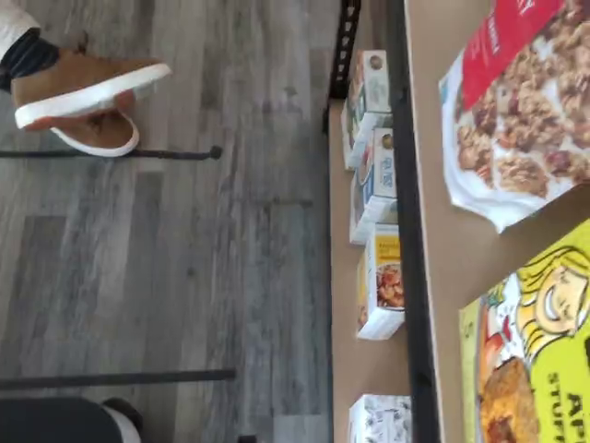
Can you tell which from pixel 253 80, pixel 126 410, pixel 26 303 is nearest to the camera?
pixel 126 410

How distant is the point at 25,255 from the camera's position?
1.095 m

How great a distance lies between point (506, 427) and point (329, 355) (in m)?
0.800

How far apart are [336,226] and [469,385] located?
0.773m

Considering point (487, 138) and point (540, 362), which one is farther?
point (487, 138)

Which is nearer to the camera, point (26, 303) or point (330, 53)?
point (26, 303)

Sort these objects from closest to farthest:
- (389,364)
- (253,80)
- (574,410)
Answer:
(574,410)
(389,364)
(253,80)

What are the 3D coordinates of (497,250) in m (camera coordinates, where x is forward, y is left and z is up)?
(0.344, -0.120, -0.012)

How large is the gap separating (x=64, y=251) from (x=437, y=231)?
936 mm

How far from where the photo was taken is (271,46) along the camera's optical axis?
1.330 metres

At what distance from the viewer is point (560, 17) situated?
256 millimetres

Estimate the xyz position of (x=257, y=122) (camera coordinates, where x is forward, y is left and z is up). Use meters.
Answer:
(1.239, 0.101, 0.243)

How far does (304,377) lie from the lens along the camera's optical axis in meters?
1.015

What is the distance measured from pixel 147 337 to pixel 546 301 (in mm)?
912

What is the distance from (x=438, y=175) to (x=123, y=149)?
94.2cm

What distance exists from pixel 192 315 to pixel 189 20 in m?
0.735

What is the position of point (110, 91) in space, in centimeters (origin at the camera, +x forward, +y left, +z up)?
(106.5, 36.7, 26.5)

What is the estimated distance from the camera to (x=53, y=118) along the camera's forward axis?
1049 millimetres

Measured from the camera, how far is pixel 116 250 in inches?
43.48

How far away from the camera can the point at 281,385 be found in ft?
3.309

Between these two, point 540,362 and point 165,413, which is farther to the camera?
point 165,413

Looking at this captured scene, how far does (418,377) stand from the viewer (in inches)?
13.82

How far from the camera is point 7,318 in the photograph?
104.1 centimetres
